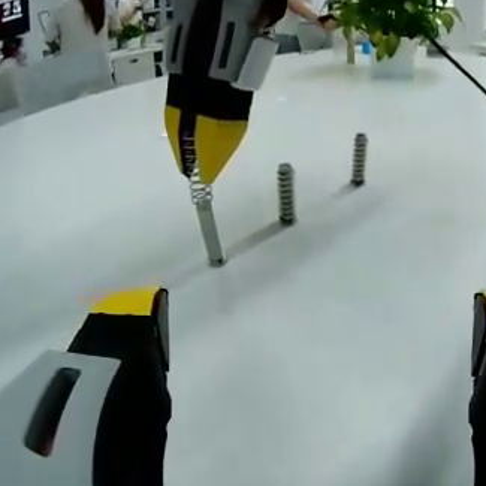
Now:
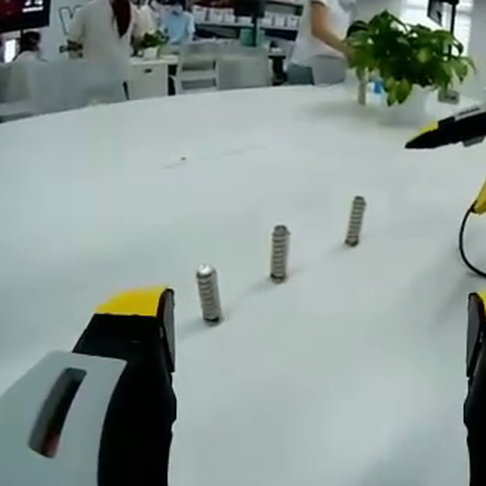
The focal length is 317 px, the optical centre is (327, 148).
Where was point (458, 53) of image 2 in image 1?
[442, 3]
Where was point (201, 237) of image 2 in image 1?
hidden
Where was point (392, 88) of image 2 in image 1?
[380, 43]
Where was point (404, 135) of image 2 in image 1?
[397, 86]
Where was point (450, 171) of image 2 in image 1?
[447, 115]
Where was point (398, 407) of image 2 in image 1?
[428, 337]
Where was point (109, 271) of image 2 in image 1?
[115, 239]
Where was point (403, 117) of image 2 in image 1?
[393, 71]
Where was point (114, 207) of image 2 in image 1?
[115, 180]
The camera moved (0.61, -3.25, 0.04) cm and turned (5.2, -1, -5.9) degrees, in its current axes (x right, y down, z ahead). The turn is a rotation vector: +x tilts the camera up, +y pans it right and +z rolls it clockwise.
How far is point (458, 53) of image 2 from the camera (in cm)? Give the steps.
In image 1: (442, 3)
Lens distortion: too large to triangulate
Estimated depth ≈ 88.2 cm
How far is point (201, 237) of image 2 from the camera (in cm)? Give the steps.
In image 1: hidden, so can't triangulate
Estimated depth ≈ 32.8 cm
